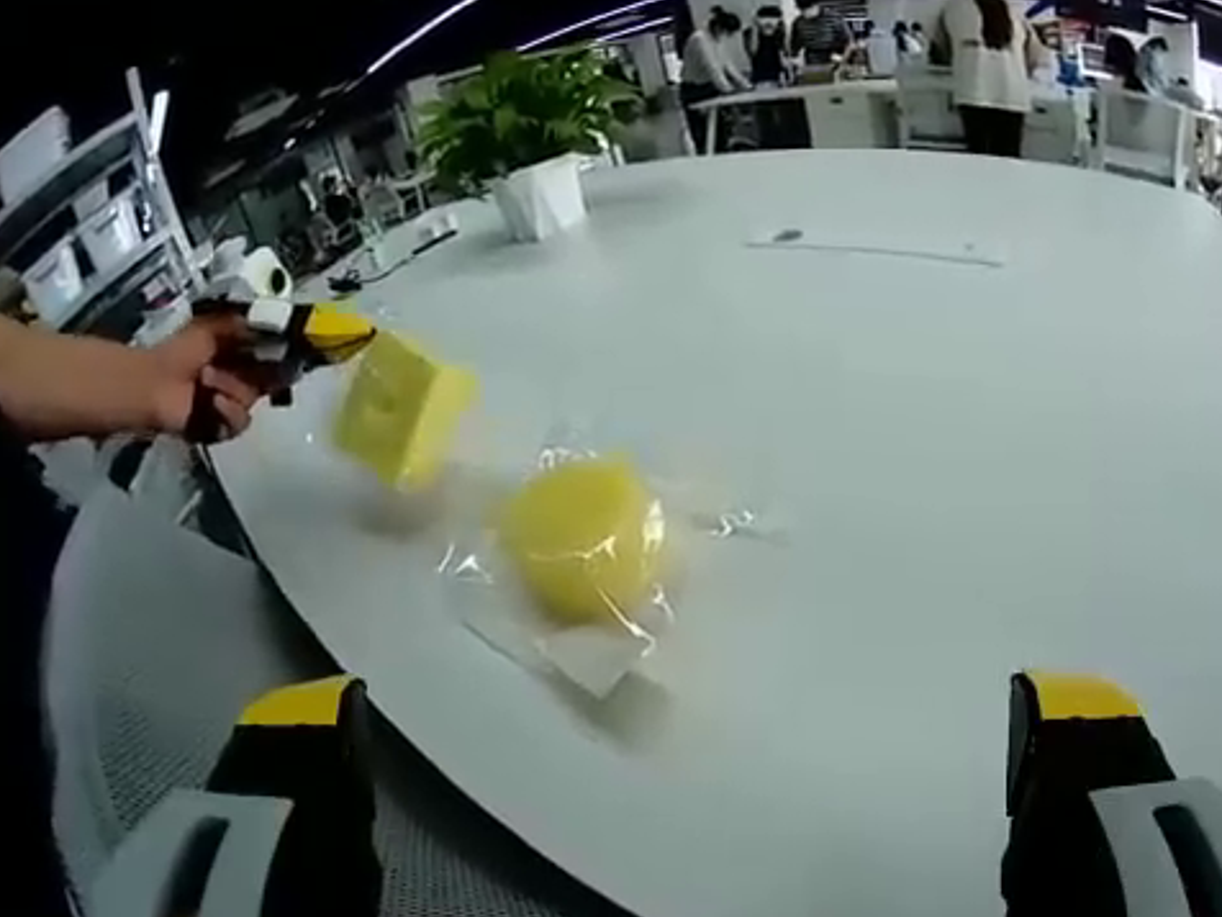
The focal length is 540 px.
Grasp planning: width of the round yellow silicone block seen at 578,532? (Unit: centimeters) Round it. Maybe 7cm.
